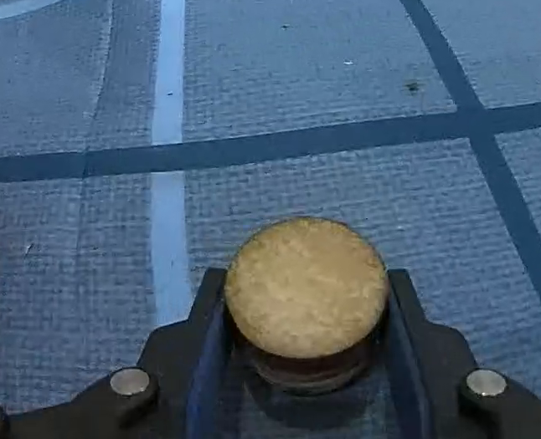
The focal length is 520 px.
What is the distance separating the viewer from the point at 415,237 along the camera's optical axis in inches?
5.62

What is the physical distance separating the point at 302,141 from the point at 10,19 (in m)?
0.162

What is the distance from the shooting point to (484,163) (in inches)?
6.11

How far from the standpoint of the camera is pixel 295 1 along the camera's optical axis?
20.2 cm

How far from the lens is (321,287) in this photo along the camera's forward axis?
0.342 ft

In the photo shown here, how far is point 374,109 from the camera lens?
0.552 ft

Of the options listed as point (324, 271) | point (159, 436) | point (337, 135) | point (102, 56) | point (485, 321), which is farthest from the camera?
point (102, 56)

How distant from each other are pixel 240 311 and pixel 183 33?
12.9 cm

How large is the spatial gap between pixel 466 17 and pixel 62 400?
0.674ft

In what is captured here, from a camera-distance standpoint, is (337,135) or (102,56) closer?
(337,135)

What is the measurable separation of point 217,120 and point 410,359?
0.108 m

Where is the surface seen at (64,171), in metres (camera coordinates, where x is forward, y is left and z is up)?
(0.161, 0.068, 0.015)

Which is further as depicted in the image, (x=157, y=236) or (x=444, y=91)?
(x=444, y=91)

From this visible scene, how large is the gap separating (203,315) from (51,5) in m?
0.184

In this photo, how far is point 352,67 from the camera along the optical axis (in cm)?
18.0

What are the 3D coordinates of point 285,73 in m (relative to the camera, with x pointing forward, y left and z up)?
(0.178, -0.005, 0.052)

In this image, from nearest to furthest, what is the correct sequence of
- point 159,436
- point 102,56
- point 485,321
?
point 159,436, point 485,321, point 102,56

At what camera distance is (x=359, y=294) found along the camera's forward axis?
0.103 meters

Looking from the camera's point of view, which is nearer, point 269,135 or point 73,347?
point 73,347

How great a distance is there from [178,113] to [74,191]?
4.4cm

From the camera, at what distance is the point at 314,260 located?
0.108 m

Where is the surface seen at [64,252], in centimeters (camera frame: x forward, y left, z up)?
(14.5, 6.1, -1.1)

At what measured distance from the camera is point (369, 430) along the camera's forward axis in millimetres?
114
